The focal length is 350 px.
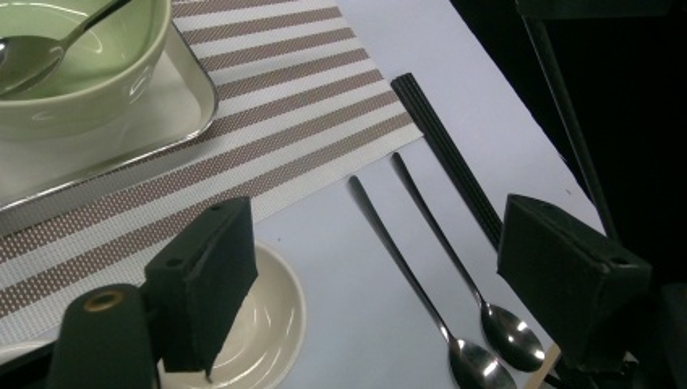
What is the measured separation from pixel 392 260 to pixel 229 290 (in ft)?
0.578

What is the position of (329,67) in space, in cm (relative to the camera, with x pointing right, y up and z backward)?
(-1.2, 10.2, -28.2)

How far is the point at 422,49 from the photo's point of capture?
342mm

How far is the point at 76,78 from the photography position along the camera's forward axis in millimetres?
182

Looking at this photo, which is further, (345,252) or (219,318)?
(345,252)

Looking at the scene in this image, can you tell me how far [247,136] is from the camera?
23.0cm

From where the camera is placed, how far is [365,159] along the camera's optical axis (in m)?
0.265

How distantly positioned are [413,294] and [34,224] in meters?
0.218

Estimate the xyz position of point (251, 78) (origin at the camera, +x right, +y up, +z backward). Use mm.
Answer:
(-65, 82, -247)

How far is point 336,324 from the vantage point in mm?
213

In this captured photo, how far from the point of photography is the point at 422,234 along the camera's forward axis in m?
0.264

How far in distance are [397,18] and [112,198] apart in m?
0.293

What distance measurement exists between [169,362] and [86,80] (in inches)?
7.19

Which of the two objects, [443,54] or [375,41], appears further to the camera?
[443,54]

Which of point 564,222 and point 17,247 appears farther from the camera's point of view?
point 17,247

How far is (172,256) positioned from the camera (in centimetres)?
6.7

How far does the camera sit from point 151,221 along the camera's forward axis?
0.188 metres
